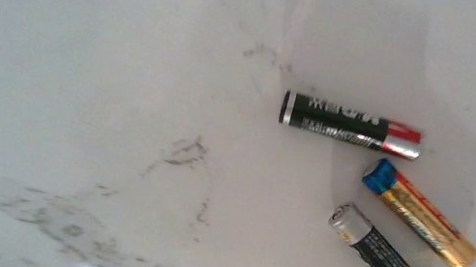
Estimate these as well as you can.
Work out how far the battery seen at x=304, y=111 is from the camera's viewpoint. 4.2in
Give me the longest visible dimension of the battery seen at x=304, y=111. 1.6in
